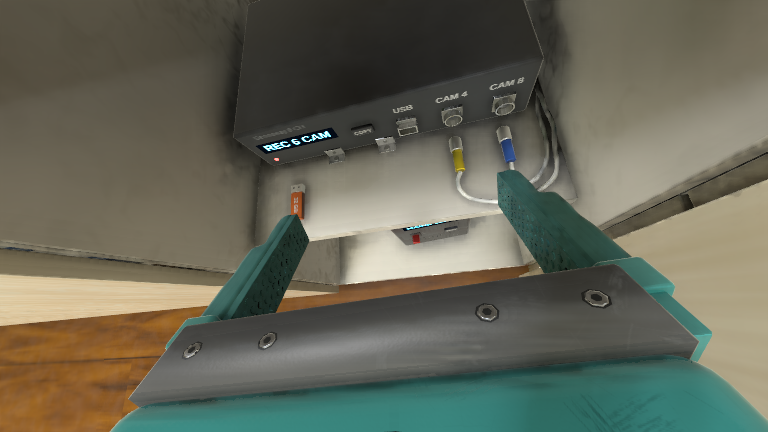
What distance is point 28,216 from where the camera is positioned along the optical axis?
182mm

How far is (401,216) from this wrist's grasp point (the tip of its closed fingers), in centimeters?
19.0

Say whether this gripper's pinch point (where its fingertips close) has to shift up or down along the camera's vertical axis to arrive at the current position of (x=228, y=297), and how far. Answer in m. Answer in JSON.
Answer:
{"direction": "down", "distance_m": 0.035}

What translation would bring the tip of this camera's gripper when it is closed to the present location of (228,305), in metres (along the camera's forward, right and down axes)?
(-0.054, -0.063, 0.036)

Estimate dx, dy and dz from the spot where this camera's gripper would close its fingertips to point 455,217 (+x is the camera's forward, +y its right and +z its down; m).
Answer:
(0.174, 0.080, 0.006)

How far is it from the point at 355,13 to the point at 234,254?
0.346 m

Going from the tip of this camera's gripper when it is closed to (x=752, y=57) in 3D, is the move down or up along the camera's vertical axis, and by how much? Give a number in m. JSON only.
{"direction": "up", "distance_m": 0.067}

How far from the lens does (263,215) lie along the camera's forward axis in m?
0.397

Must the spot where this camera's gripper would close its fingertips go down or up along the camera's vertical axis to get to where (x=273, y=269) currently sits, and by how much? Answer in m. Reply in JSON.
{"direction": "down", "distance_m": 0.028}

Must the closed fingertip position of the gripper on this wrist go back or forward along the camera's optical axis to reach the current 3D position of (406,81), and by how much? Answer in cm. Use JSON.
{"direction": "forward", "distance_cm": 14.2}

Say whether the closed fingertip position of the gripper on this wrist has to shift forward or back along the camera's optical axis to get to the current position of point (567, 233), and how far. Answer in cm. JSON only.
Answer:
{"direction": "back", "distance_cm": 6.5}

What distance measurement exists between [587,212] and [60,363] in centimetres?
156.6

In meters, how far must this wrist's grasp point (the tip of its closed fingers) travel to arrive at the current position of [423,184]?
0.202

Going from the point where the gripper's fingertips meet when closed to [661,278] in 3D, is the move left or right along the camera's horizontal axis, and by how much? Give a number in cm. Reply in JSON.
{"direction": "right", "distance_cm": 6.1}

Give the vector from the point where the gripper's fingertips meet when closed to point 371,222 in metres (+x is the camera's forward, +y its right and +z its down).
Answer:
(0.197, -0.022, 0.012)

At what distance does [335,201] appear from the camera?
37.3 centimetres

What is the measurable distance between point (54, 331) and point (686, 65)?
1678 millimetres

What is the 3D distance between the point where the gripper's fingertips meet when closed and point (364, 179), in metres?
0.226

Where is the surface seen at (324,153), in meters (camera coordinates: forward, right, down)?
(0.389, -0.086, -0.090)

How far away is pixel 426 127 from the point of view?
0.350 m
